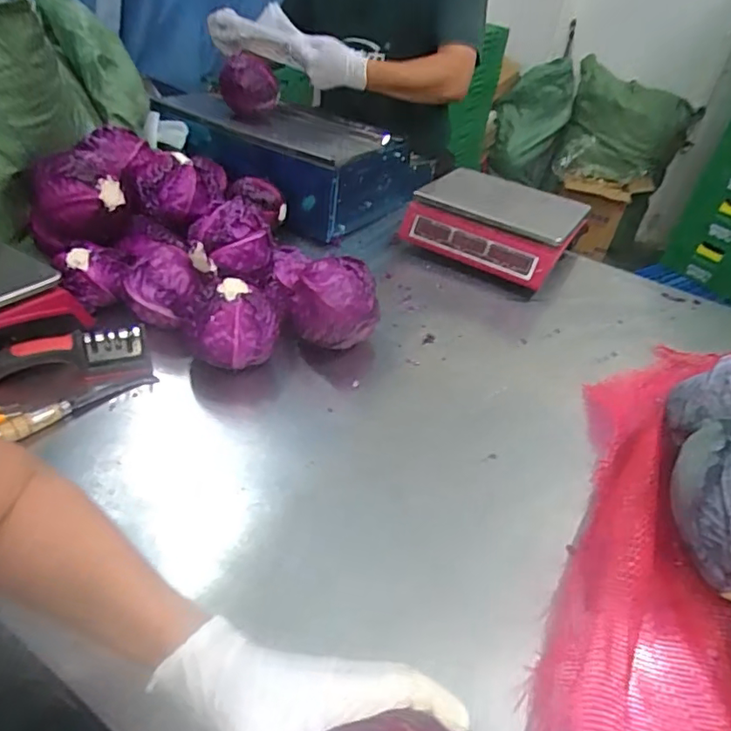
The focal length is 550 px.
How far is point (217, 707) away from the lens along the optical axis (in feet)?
0.974

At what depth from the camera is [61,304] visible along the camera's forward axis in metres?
0.679

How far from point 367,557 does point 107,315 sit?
0.500 meters

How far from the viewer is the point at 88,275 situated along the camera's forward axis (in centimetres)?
73.4

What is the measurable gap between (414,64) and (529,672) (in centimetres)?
110.9

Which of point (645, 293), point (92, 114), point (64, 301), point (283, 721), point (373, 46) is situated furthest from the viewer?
point (373, 46)

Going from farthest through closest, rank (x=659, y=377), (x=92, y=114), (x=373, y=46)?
(x=373, y=46), (x=92, y=114), (x=659, y=377)

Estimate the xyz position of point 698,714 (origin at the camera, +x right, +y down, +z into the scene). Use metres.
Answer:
(0.269, 0.282, 0.444)

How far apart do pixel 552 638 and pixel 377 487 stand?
22.6cm

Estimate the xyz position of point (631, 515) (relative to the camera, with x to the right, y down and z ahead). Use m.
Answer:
(0.265, 0.149, 0.546)

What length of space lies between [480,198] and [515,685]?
0.938 meters

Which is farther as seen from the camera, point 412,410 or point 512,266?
point 512,266

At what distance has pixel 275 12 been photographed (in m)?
1.097

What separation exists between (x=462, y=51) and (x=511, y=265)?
51.8 centimetres

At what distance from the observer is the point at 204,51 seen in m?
1.370

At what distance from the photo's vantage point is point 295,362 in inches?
30.51

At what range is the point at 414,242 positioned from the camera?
41.90 inches

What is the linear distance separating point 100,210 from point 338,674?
663 millimetres

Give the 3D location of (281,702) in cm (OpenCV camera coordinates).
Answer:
(-4.6, 18.5, 30.2)

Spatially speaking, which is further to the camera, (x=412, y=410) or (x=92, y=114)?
(x=92, y=114)

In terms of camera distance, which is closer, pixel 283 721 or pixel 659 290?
pixel 283 721

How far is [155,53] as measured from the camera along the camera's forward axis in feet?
4.494

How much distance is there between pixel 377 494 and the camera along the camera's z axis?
60.7 cm
